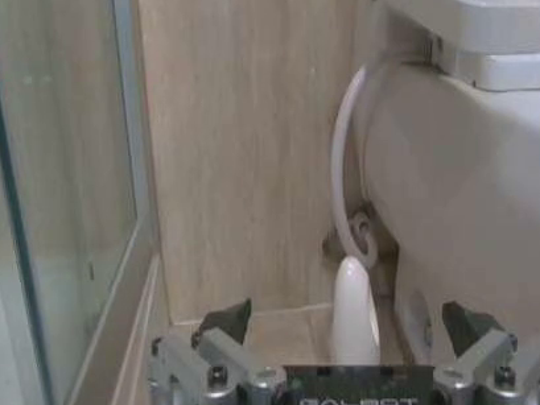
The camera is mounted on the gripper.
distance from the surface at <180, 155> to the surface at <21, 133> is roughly 286 millimeters
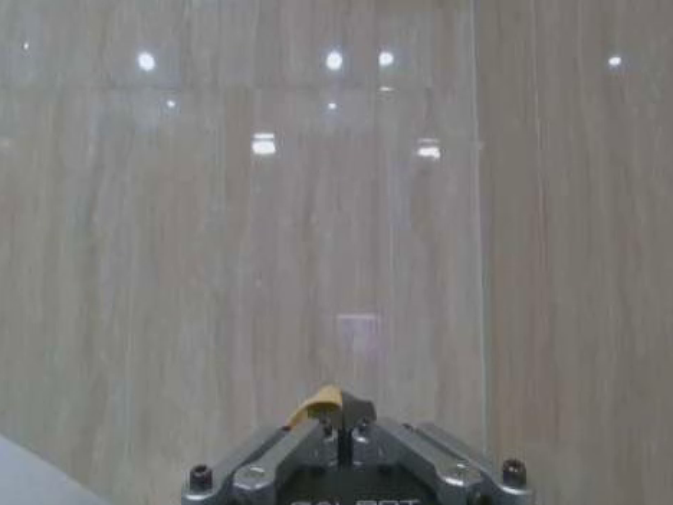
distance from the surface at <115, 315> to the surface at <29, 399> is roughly 176 millimeters
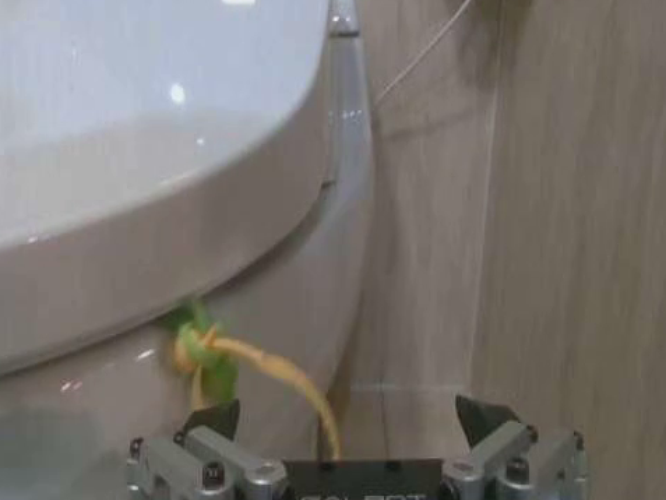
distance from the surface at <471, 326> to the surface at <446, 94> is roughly 307 millimeters
